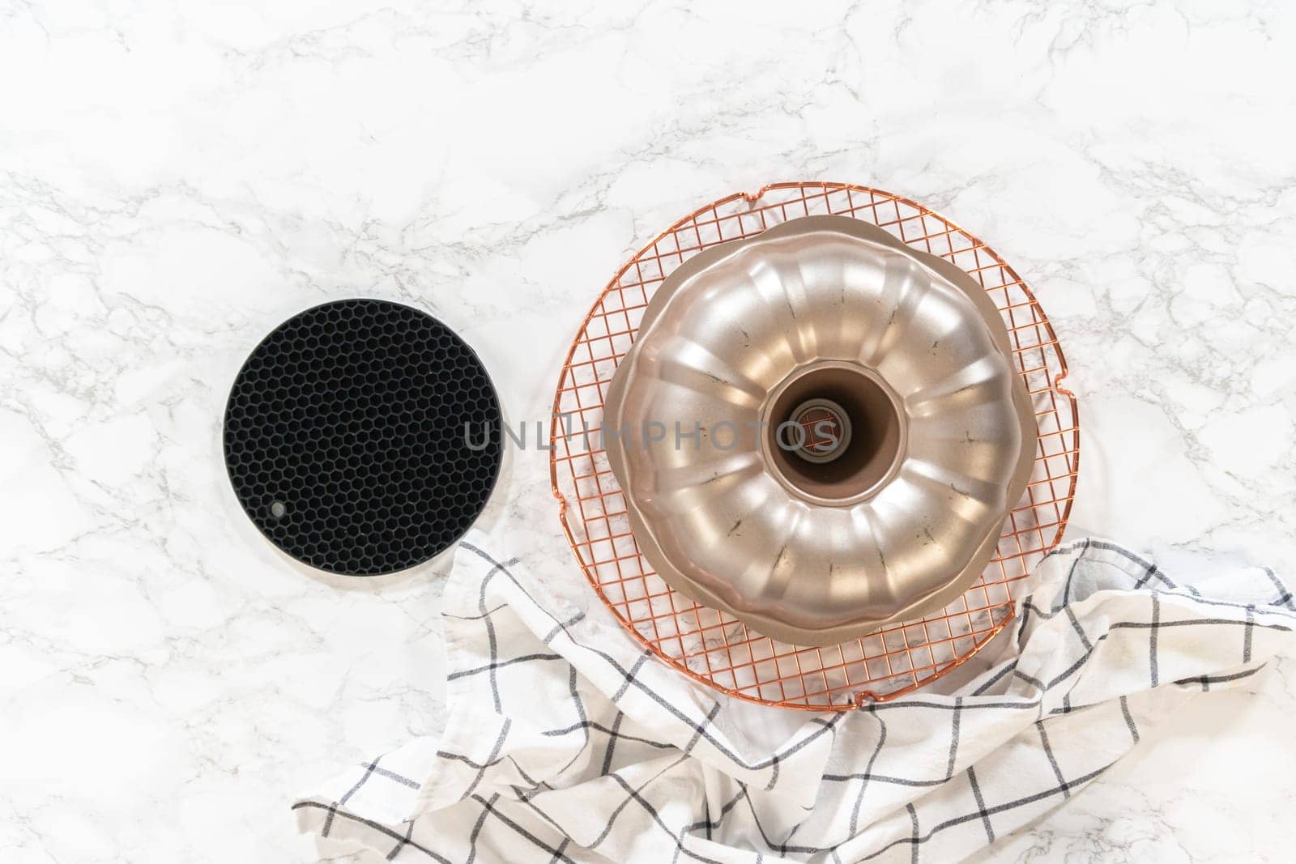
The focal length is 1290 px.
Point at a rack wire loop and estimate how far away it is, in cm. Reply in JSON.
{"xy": [725, 634], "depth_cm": 82.6}
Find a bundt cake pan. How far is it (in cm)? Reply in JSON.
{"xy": [855, 419], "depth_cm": 74.2}
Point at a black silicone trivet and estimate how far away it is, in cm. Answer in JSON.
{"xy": [362, 436], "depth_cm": 82.5}
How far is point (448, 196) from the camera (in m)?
0.83
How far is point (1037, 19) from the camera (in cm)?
83.6
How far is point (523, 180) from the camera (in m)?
0.83
